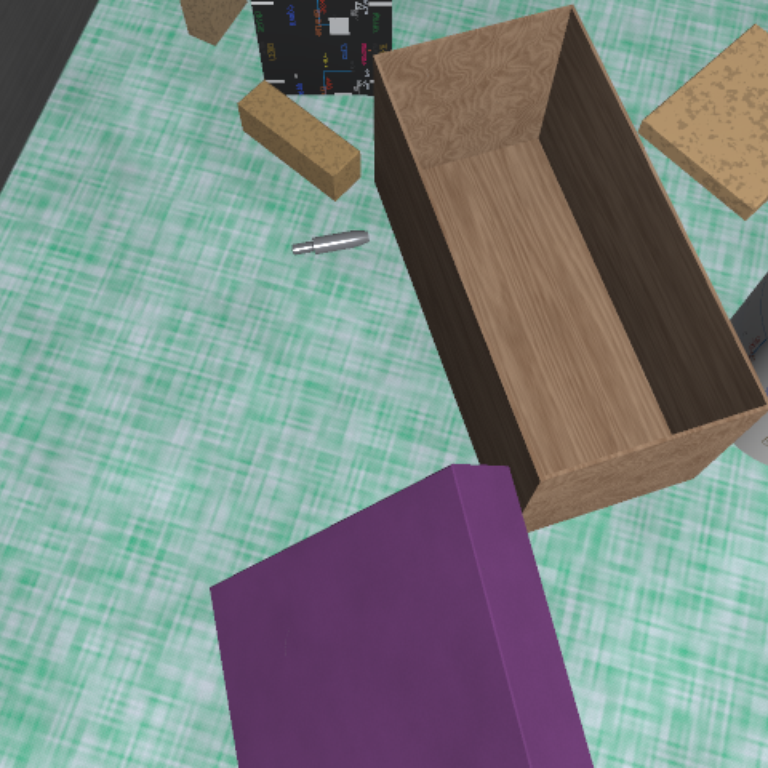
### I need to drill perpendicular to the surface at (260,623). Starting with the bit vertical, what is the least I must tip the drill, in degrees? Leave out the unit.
48

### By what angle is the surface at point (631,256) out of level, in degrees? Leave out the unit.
90

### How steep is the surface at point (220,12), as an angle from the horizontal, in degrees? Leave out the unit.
90

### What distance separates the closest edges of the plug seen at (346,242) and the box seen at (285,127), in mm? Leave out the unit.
21

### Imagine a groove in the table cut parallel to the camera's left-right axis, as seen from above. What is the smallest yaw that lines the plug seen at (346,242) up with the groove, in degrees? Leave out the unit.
12

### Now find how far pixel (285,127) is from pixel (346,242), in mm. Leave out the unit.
67

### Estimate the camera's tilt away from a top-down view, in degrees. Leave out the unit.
21

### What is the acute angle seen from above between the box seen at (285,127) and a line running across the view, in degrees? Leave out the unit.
41

